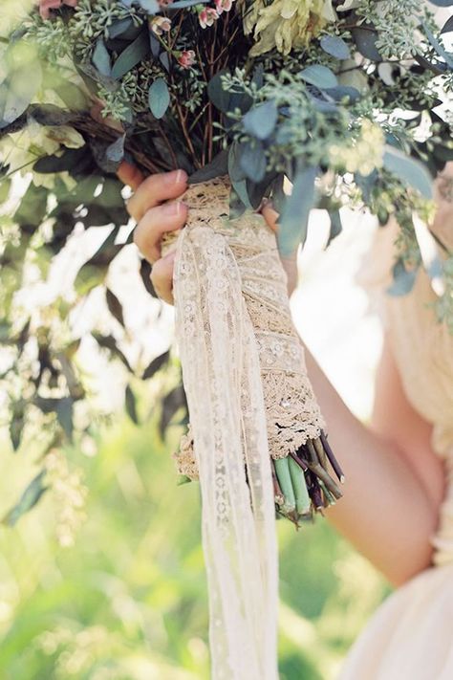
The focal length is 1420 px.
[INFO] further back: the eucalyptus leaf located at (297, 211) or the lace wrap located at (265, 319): The lace wrap
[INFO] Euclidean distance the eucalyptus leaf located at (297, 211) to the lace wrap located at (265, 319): 0.12 meters
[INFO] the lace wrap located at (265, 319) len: 0.15 meters
